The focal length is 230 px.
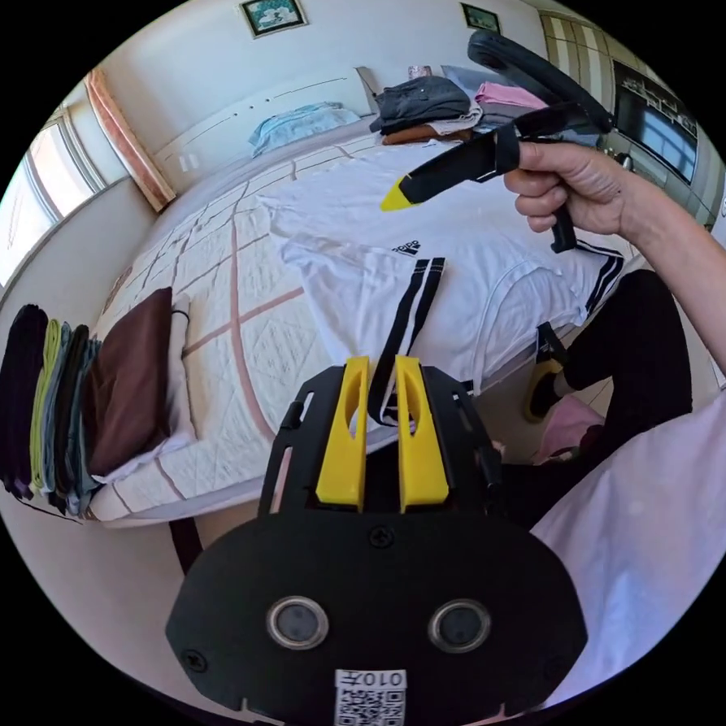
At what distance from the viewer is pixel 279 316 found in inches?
10.23

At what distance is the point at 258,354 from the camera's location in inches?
9.69

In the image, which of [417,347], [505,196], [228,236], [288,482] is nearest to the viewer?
[288,482]

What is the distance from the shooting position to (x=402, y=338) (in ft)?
0.737

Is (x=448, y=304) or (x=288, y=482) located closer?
(x=288, y=482)

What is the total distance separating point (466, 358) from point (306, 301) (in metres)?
0.196

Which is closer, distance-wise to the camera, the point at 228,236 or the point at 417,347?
the point at 417,347

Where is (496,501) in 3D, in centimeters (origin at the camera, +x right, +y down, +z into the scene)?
(4.1, 4.3, 5.6)

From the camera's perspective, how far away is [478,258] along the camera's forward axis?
242mm

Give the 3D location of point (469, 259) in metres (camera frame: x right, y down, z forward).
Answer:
(0.129, -0.126, 0.244)

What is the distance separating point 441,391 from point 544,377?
822 millimetres

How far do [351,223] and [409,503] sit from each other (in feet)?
1.195

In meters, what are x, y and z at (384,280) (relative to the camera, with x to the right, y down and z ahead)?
(0.024, -0.094, 0.249)

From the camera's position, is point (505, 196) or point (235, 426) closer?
point (235, 426)

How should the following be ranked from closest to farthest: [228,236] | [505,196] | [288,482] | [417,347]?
[288,482], [417,347], [505,196], [228,236]

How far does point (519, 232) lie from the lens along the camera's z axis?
0.821 feet

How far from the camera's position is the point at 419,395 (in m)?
0.095

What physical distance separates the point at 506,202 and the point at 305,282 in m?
0.358

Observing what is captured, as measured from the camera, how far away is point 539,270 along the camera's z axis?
8.88 inches

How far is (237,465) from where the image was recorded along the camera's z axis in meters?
0.238

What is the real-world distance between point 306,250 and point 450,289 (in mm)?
209

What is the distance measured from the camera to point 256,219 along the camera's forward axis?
0.427 meters

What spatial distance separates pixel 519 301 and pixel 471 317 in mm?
75
